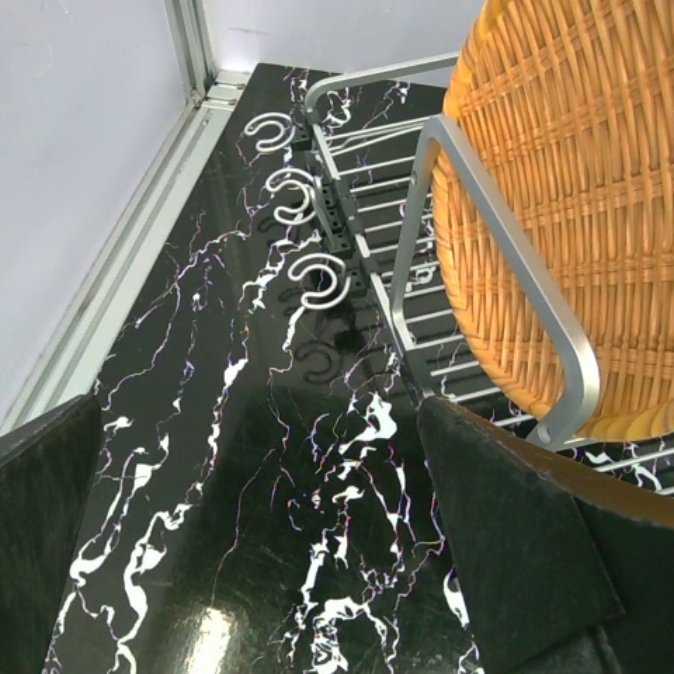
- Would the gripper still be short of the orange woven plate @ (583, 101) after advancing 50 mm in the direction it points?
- yes
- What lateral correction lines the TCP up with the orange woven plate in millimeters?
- right by 111 mm
